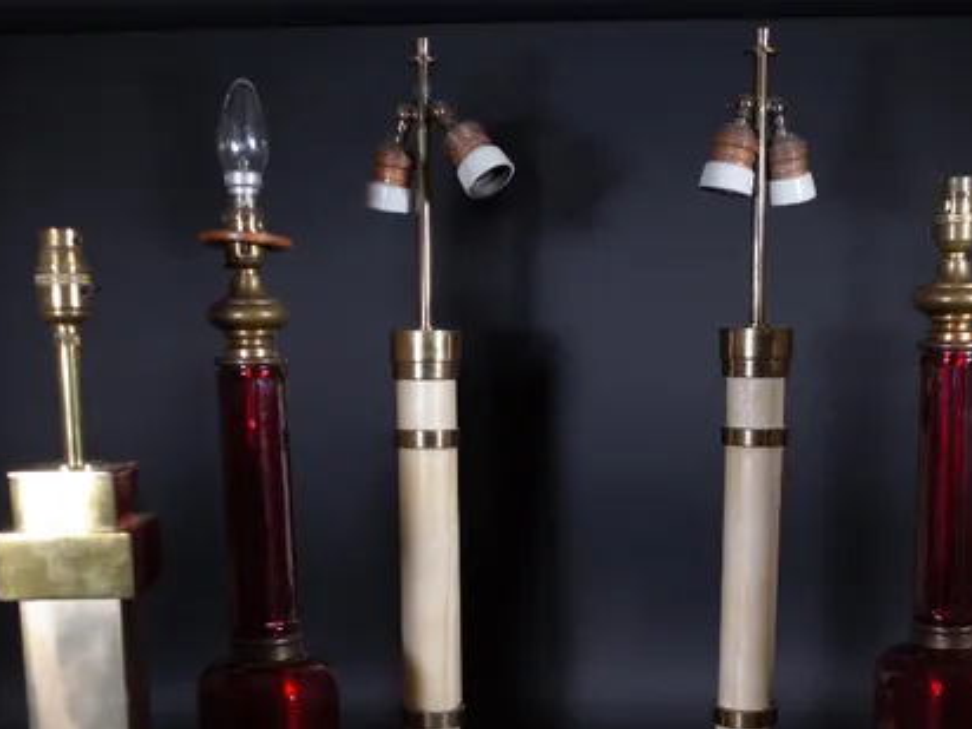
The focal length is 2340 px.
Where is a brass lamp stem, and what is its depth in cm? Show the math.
Position in the image: (760, 178)
Edges: (756, 326), (760, 29)
Size in the image = sqrt((760 - 756)^2 + (326 - 29)^2) = 297 px
True size: about 21.8 cm
Distance = focal length * true size / size in the image = 2340 * 21.8 / 297 = 171.8 cm
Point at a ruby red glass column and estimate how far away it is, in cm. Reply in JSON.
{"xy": [947, 687], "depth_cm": 158.1}
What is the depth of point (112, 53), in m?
1.90
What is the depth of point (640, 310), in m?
1.95
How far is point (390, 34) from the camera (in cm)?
190.1
